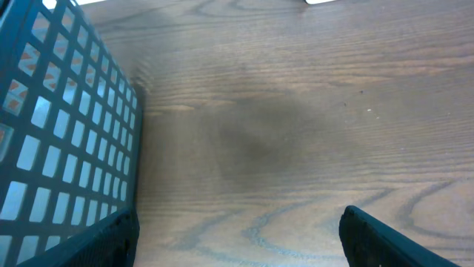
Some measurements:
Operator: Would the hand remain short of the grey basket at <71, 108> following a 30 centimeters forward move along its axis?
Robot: nope
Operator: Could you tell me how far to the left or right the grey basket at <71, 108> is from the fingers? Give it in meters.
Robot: 0.166 to the left
